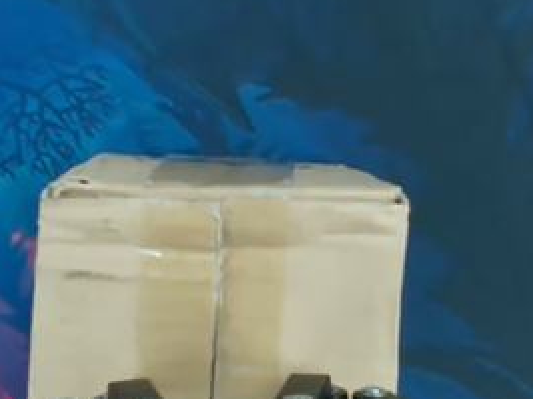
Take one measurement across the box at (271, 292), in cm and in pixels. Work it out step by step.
Real size ≈ 9.4 cm
Endpoints: (37, 281), (400, 298)
Size in pixels = √((400 - 37)² + (298 - 281)²) = 363 px
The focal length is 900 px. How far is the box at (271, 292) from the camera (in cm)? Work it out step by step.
Depth = focal length × real size / size in pixels = 900 × 9.4 / 363 = 23.3 cm
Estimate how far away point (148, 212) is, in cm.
23.3
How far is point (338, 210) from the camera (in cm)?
23.3
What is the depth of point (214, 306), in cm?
23.2
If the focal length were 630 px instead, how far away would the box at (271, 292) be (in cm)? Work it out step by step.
Depth = focal length × real size / size in pixels = 630 × 9.4 / 363 = 16.3 cm
